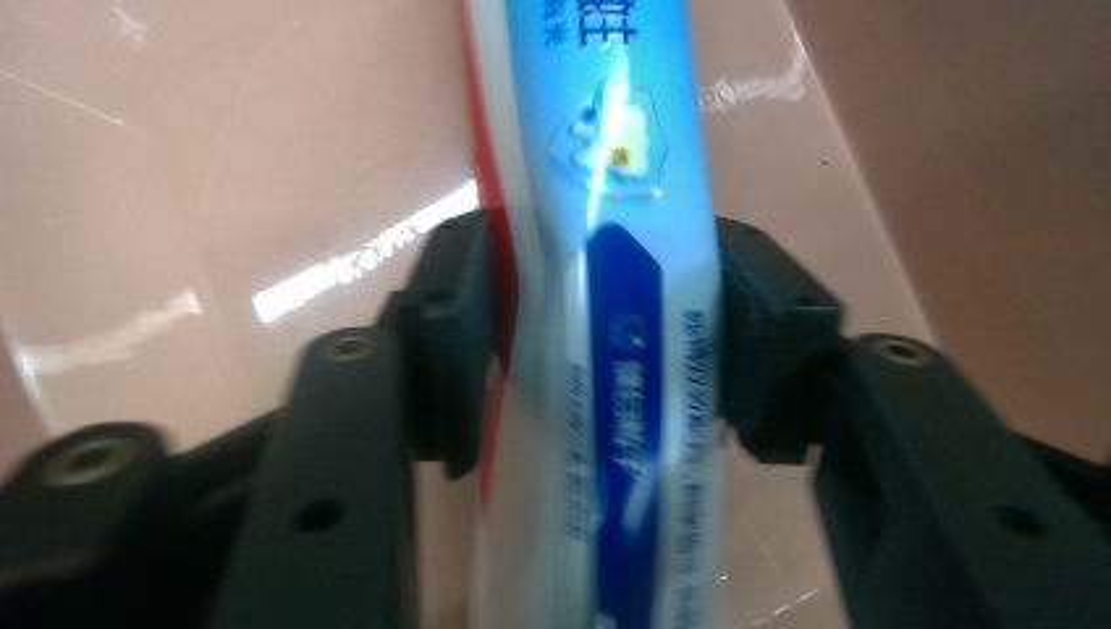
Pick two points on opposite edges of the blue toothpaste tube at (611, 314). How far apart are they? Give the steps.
Real size ≈ 3.3 cm
Endpoints: (514, 315), (716, 313)
Apparent size = sqrt((716 - 514)^2 + (315 - 313)^2) = 202 px
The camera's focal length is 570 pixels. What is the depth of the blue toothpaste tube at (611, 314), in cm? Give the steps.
Distance = focal length * real size / apparent size = 570 * 3.3 / 202 = 9.3 cm
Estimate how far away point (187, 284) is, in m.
0.145
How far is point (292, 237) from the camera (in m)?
0.147
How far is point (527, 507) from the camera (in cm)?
9.6
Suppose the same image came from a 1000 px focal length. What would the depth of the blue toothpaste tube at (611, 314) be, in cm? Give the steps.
Distance = focal length * real size / apparent size = 1000 * 3.3 / 202 = 16.3 cm
